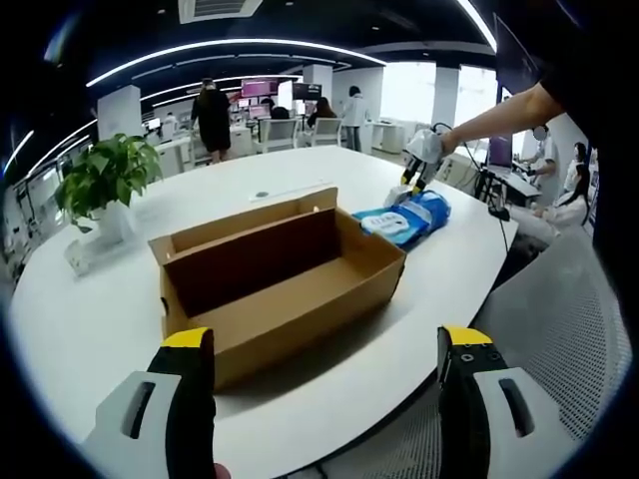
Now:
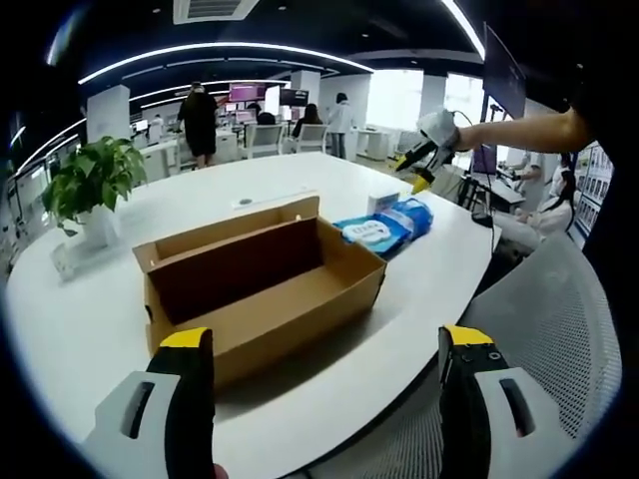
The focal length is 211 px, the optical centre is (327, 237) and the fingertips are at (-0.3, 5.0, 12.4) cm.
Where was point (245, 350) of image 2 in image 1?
[259, 343]
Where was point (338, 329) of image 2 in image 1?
[357, 321]
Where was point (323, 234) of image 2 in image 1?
[342, 224]
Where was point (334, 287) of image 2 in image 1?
[353, 278]
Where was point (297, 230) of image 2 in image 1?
[314, 221]
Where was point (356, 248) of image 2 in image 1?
[376, 239]
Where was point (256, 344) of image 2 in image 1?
[272, 335]
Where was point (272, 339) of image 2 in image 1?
[288, 331]
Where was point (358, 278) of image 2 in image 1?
[378, 270]
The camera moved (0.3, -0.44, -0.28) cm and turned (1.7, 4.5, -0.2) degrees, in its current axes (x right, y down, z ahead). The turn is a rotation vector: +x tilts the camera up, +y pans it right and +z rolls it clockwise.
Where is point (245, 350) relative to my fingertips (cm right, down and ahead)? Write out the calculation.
Match in image 1: (259, 343)
Lens distortion: too large to triangulate
Estimated depth ≈ 16.0 cm
Right of the camera ≈ -7.4 cm
Down from the camera ≈ 10.3 cm
From the fingertips = (right, down, depth) − fingertips = (-7.4, 10.3, 16.0) − (-0.3, 5.0, 12.4) = (-7.1, 5.3, 3.6) cm
Between the fingers? no
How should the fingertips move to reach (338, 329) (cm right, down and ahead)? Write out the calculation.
Match in image 1: (357, 321)
Lens distortion: small
Corrected for the turn = (357, 321) rotated by (-1.7, -4.5, 0.2) degrees = (340, 328)
Disparity in x = 340 − 338 = 2 px, too small to triangulate
Estimated depth ≈ 26.1 cm
Right of the camera ≈ 1.5 cm
Down from the camera ≈ 12.3 cm
From the fingertips = (right, down, depth) − fingertips = (1.5, 12.3, 26.1) − (-0.3, 5.0, 12.4) = (1.8, 7.3, 13.7) cm
Between the fingers? no
